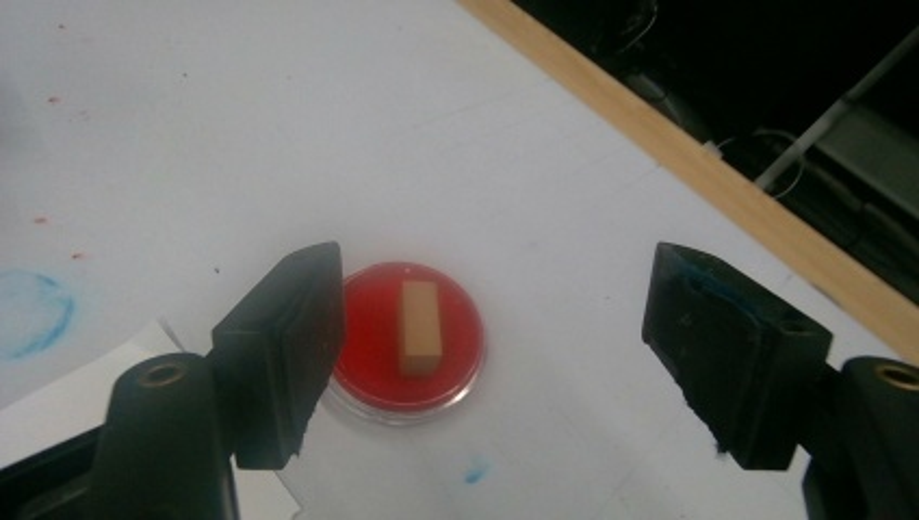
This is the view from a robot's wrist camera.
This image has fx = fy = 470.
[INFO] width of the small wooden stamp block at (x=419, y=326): 1.6 cm
